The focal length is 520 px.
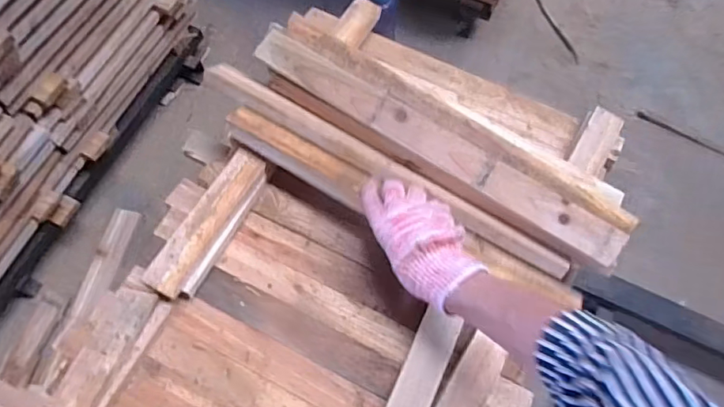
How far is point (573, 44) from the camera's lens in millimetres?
1837

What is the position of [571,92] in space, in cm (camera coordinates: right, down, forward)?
(69.9, -37.3, 174.2)

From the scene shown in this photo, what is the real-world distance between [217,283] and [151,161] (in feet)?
2.912

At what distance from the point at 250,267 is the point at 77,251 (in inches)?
33.97

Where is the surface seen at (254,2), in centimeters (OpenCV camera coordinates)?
(-36.8, -68.9, 178.0)

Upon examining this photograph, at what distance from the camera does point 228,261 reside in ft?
2.204

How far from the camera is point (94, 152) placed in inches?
48.22

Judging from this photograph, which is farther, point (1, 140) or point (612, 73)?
point (612, 73)

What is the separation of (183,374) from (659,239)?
4.903 ft

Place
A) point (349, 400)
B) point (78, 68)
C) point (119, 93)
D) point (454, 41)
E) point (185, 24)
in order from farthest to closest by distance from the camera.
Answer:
point (454, 41) > point (185, 24) > point (119, 93) > point (78, 68) > point (349, 400)

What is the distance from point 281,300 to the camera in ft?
2.149

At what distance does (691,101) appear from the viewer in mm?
1835

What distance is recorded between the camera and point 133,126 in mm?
1366

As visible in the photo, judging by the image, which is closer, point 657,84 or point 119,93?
point 119,93

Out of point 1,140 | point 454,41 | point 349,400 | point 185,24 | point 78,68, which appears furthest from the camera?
point 454,41

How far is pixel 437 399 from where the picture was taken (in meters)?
0.575

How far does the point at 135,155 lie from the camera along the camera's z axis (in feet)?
4.614

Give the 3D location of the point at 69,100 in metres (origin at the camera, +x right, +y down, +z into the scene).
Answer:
(-0.615, -0.216, 1.090)

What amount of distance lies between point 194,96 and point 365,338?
1.117m

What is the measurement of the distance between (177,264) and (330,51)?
33.4 centimetres

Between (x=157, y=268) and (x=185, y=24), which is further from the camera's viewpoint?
(x=185, y=24)

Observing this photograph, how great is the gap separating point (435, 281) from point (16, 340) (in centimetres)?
110.6

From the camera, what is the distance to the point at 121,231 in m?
1.294
